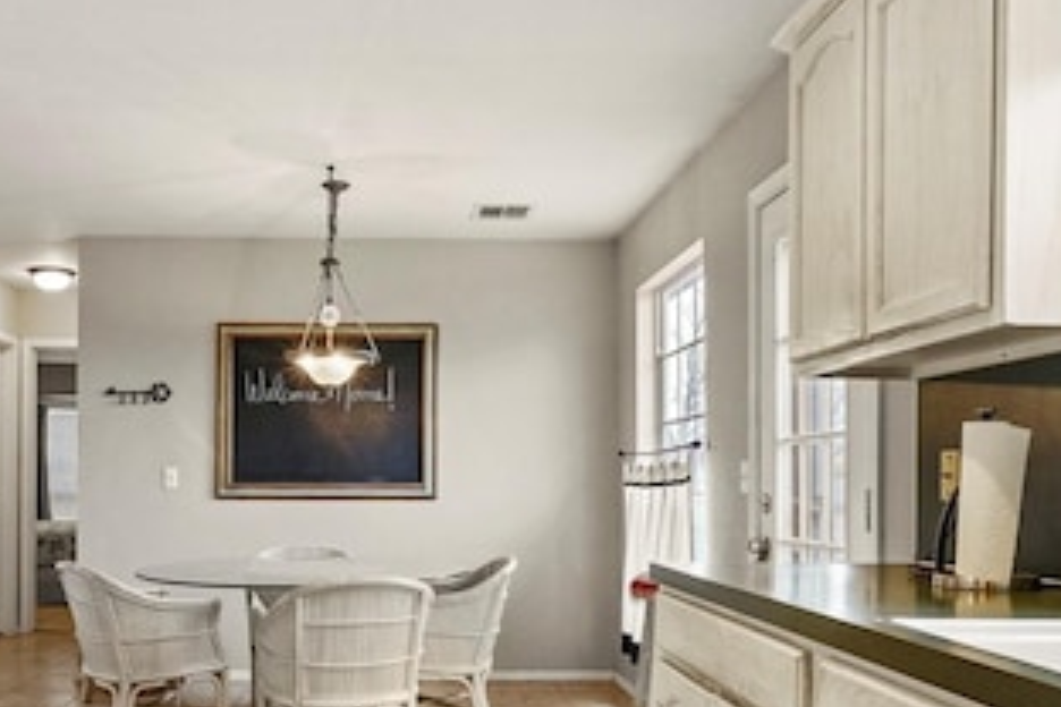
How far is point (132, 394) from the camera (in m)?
5.629
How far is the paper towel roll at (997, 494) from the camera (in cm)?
187.3
